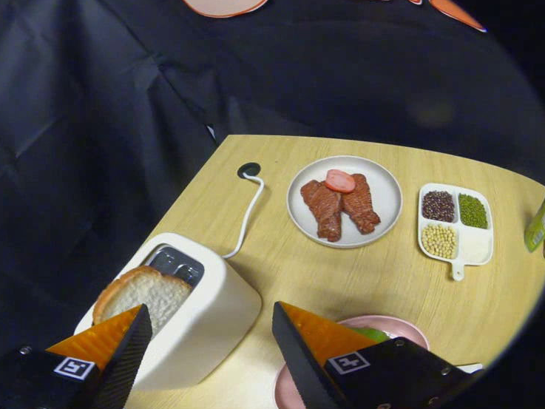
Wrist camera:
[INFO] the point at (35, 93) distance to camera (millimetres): 401
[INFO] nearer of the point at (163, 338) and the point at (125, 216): point at (163, 338)
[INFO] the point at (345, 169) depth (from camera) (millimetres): 471
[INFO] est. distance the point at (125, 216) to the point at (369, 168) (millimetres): 862
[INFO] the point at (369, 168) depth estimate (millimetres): 451
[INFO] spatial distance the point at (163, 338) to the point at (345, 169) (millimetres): 442
